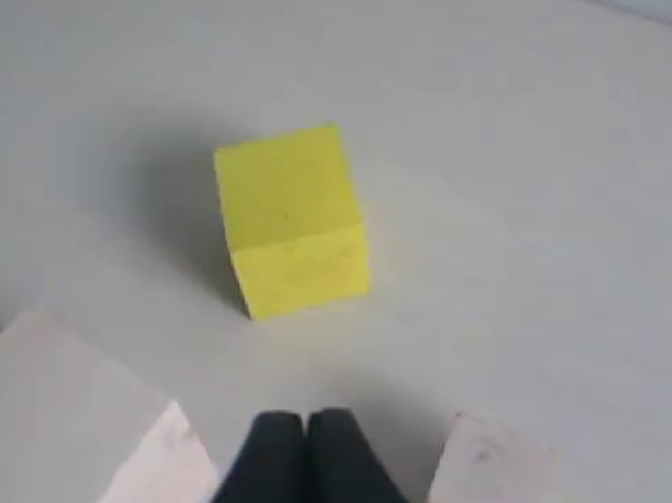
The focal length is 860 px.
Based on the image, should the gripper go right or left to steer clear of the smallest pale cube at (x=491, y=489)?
Left
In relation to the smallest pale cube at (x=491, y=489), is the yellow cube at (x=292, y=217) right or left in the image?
Left
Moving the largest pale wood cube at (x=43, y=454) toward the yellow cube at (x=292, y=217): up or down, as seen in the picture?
Up
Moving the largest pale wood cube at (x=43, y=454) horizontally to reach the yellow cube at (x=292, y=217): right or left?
Right
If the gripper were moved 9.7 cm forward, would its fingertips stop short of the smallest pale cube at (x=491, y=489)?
Yes
